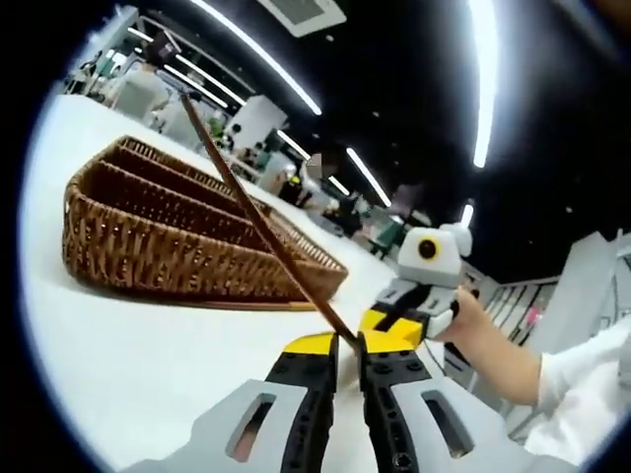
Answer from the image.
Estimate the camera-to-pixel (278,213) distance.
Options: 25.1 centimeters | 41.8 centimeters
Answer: 41.8 centimeters
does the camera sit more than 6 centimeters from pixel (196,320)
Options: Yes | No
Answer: Yes
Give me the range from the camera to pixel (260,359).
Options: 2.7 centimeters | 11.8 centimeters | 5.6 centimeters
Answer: 11.8 centimeters
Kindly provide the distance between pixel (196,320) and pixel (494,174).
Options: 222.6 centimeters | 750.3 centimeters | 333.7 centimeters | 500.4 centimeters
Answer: 333.7 centimeters
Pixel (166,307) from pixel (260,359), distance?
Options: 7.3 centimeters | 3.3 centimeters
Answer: 7.3 centimeters
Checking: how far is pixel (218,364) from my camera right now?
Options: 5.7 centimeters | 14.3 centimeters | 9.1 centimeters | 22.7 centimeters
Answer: 9.1 centimeters
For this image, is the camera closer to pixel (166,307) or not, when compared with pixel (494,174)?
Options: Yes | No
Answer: Yes
